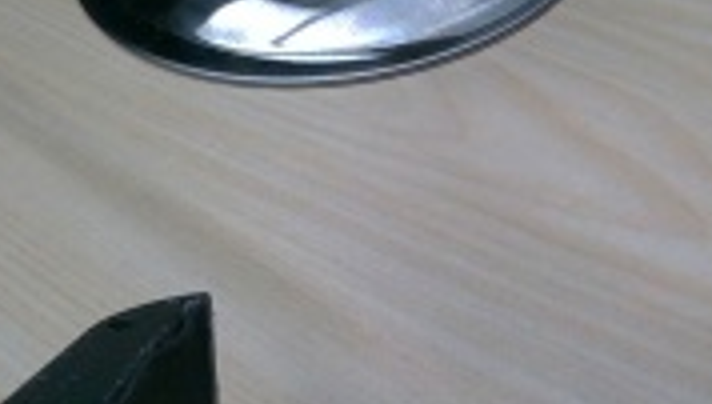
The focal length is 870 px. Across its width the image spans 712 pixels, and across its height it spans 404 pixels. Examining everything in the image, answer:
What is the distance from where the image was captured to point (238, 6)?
22.6 centimetres

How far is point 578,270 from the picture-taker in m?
0.16

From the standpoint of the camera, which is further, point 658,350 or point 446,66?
point 446,66

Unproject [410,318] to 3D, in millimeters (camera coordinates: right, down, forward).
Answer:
(10, 22, 162)

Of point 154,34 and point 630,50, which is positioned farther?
point 154,34

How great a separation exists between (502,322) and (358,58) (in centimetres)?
8.2

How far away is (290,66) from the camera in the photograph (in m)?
0.21

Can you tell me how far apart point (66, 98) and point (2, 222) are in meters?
0.04

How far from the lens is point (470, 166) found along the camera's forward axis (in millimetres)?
186

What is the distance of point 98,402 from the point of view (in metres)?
0.07

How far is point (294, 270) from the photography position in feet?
0.57

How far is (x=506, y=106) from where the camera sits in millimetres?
198

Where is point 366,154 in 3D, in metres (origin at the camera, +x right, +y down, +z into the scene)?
(0.003, -0.010, 0.193)

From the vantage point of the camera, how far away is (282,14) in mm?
223

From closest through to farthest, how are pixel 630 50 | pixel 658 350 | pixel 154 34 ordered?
1. pixel 658 350
2. pixel 630 50
3. pixel 154 34

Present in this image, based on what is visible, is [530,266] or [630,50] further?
[630,50]

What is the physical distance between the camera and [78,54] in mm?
231

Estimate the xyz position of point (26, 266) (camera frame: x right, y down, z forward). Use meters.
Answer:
(-0.066, 0.013, 0.185)

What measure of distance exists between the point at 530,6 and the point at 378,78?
0.143ft

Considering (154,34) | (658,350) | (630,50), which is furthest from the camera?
(154,34)

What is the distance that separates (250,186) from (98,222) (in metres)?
0.03

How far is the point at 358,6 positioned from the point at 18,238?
9.5cm
